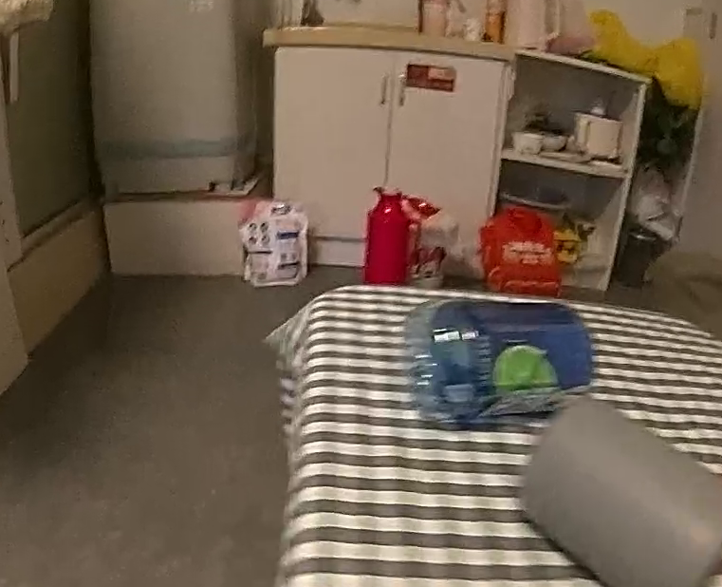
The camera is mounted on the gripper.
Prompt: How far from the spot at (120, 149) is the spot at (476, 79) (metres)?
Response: 1.13 m

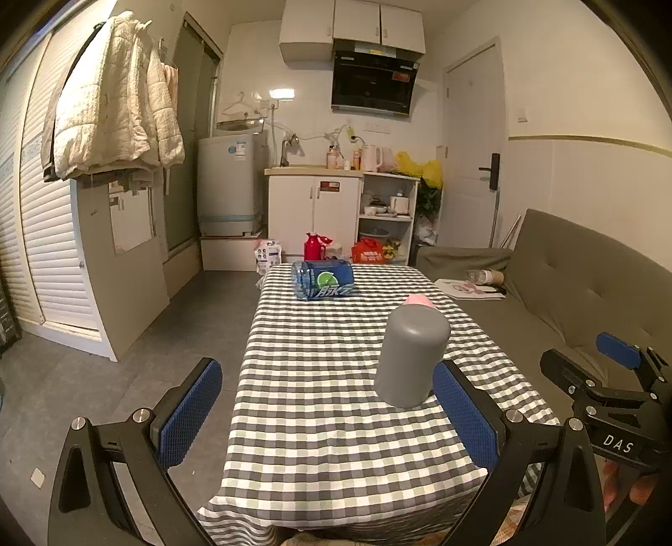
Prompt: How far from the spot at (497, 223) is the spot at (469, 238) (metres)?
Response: 0.37 m

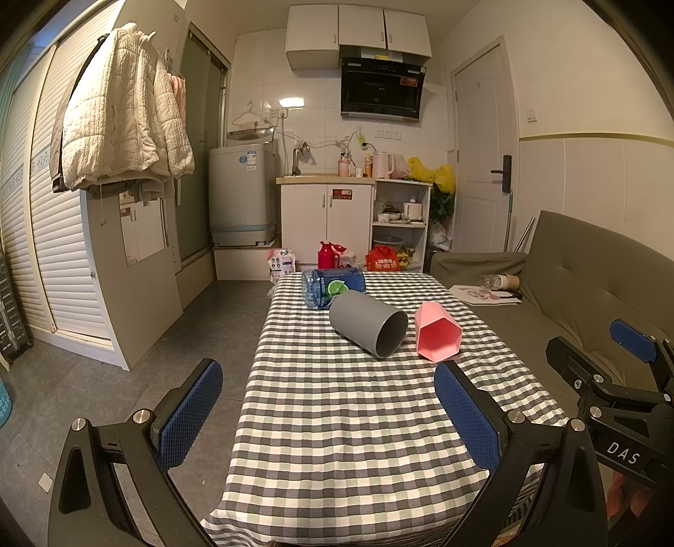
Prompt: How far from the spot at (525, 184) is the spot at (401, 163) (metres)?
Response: 1.10 m

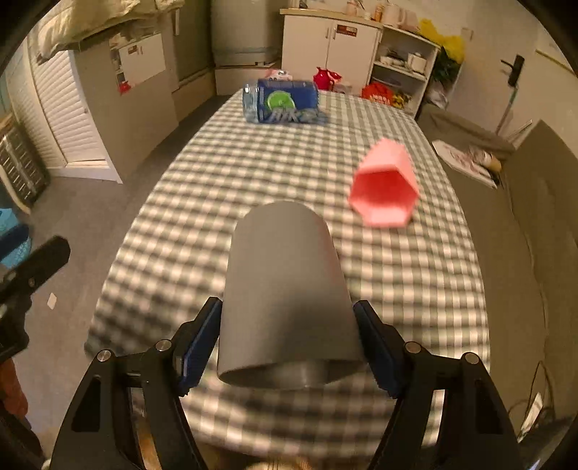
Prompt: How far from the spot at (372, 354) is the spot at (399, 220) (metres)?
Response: 0.16 m

